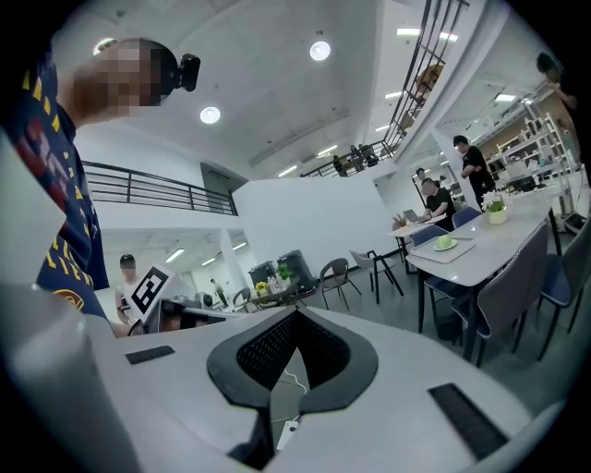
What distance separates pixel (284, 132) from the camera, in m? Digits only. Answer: 5.451
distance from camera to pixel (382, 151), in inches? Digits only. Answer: 179.3
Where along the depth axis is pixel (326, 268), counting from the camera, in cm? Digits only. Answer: 238.7
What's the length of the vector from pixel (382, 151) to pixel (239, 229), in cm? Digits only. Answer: 620.8
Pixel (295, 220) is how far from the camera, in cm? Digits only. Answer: 376.1
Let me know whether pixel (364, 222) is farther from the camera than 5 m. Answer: Nope.
